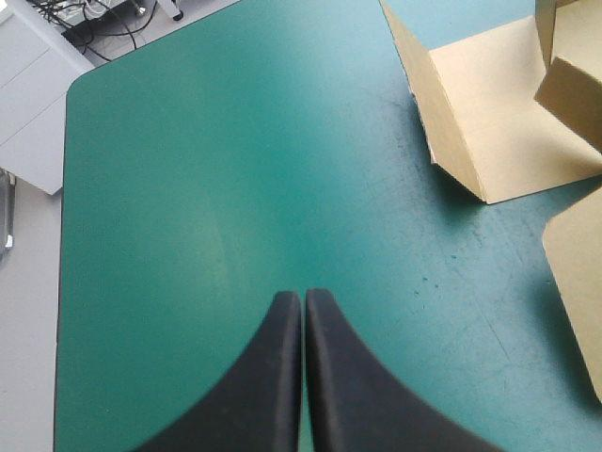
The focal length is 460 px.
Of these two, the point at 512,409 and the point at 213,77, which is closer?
the point at 512,409

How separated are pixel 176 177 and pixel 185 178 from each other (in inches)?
0.51

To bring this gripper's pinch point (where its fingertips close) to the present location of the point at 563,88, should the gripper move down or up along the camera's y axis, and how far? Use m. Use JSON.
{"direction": "up", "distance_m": 0.117}

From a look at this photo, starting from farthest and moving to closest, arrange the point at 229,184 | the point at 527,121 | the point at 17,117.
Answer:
the point at 17,117
the point at 229,184
the point at 527,121

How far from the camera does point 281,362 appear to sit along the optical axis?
0.272 feet

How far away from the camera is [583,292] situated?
0.990 feet

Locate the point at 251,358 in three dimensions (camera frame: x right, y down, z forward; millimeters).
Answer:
(-8, 28, 85)

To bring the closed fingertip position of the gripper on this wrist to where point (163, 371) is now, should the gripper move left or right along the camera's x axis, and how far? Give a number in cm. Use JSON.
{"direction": "left", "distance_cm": 12.5}

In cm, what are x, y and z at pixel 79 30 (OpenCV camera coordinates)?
(-92.1, -73.0, 198.8)

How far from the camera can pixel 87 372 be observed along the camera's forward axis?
1.502ft

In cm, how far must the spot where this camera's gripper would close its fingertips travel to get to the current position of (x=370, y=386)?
4.7

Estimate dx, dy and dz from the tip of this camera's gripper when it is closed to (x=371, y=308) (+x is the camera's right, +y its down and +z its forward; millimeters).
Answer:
(61, 58, 274)

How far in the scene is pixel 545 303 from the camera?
35.2cm

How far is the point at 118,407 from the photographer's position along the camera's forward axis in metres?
0.43

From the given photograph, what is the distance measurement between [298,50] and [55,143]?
1.35 metres

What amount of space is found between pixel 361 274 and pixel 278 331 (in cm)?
32.3

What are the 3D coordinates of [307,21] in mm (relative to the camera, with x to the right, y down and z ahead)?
(12, -215, 551)

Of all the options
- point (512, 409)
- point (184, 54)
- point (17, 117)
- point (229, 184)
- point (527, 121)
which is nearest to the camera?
point (512, 409)

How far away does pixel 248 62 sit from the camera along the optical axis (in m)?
0.56

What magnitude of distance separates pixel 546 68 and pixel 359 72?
175 mm

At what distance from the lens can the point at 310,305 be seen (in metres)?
0.11

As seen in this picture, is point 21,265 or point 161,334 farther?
point 21,265

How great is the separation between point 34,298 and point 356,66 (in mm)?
1538

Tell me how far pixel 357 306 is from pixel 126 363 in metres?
0.23

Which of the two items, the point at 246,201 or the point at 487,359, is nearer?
the point at 487,359

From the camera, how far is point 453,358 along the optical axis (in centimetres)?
35.8

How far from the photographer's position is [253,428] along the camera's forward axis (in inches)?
2.48
